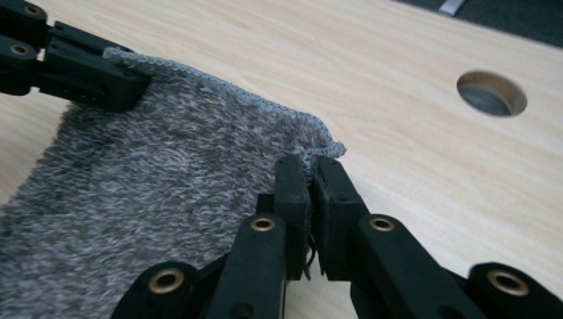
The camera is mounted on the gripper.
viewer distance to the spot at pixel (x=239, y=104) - 11.4 centimetres
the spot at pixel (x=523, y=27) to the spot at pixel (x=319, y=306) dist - 176.1 centimetres
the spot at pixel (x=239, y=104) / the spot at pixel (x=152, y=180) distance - 5.8 centimetres
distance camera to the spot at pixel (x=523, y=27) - 133.0 centimetres
